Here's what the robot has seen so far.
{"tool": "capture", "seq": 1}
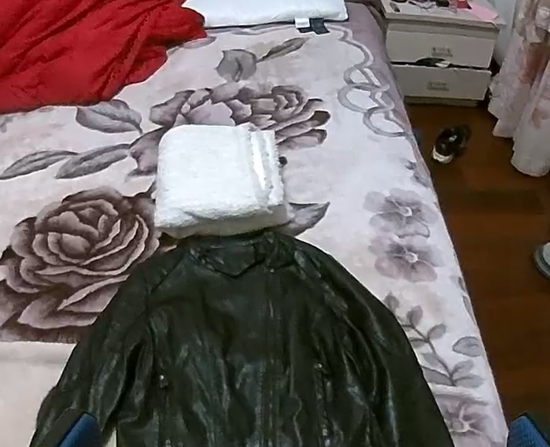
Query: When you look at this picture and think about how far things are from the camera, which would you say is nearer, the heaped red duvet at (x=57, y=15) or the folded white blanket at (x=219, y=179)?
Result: the folded white blanket
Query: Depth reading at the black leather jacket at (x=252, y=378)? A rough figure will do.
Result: around 80 cm
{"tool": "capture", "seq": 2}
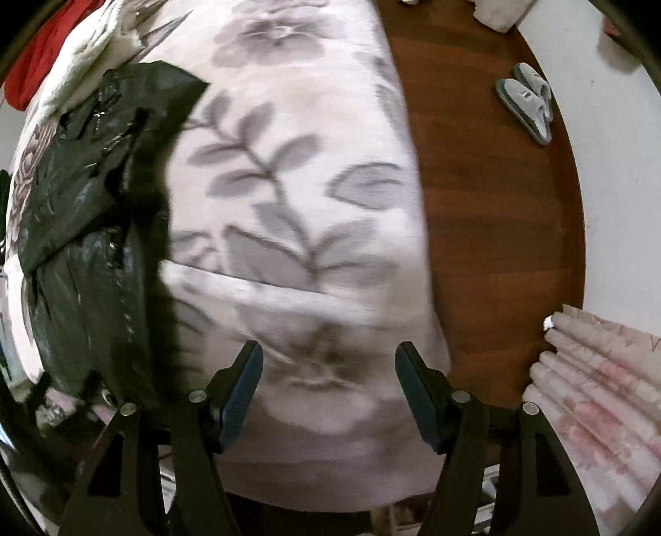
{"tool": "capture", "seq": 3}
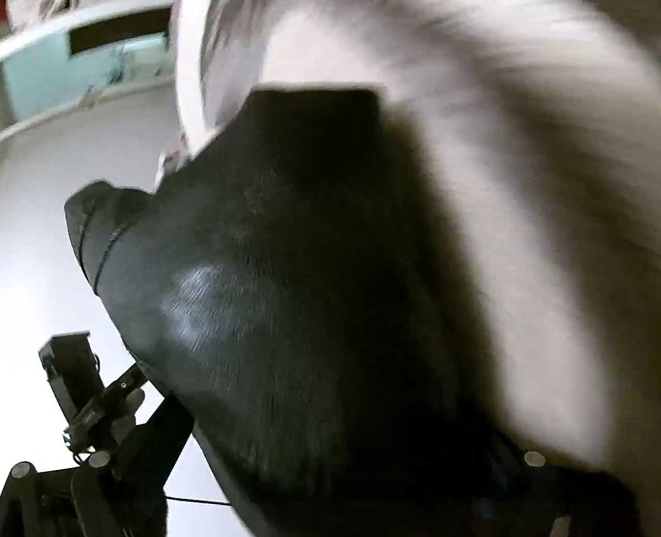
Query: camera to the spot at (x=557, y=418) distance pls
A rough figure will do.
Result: around 8 cm
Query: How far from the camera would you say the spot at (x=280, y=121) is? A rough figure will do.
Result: around 10 cm
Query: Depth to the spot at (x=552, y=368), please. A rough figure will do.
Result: around 8 cm
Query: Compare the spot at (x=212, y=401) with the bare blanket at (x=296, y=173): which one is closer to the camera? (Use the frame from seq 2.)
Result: the spot at (x=212, y=401)
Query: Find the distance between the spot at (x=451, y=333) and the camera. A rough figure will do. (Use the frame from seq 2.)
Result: around 17 cm
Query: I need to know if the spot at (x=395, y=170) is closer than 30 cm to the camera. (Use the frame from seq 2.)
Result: yes
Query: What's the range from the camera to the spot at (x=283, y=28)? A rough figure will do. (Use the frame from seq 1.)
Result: around 166 cm
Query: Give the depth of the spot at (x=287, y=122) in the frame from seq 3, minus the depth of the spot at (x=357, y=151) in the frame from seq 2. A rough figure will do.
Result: -6 cm
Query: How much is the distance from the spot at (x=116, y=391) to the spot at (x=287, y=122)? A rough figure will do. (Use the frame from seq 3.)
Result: around 40 cm
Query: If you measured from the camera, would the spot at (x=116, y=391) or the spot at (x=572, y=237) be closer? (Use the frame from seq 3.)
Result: the spot at (x=572, y=237)
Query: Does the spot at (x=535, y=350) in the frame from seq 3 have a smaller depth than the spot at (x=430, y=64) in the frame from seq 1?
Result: yes
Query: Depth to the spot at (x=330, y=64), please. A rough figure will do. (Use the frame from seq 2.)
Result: around 15 cm
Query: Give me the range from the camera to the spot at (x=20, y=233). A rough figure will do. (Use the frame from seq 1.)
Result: around 108 cm
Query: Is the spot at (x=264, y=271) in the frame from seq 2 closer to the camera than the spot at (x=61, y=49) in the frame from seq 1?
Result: yes
